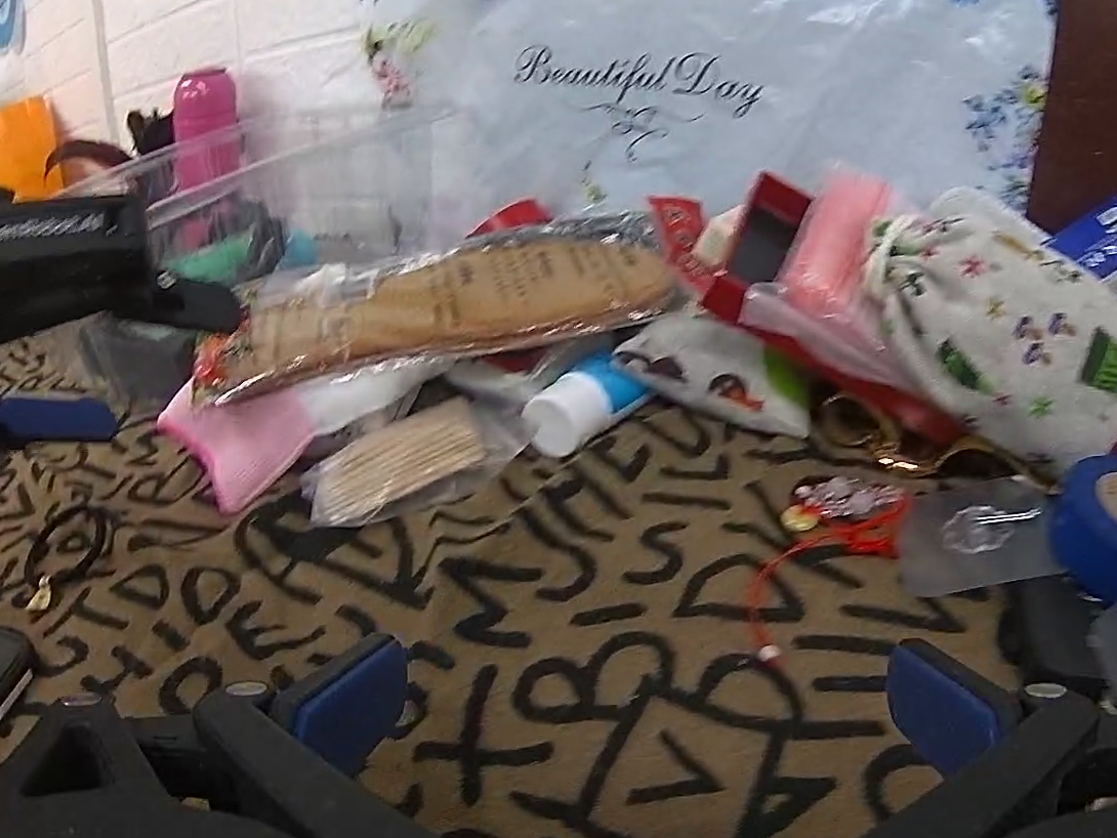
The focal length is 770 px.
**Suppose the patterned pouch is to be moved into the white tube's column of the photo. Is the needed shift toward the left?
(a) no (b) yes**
b

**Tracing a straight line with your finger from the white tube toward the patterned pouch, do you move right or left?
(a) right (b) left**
a

